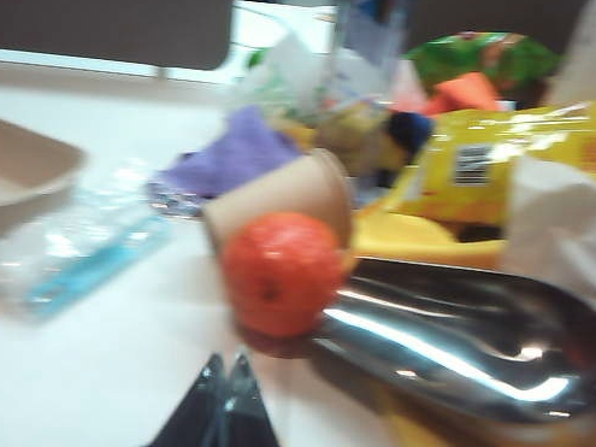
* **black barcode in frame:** True
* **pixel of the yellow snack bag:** (526, 159)
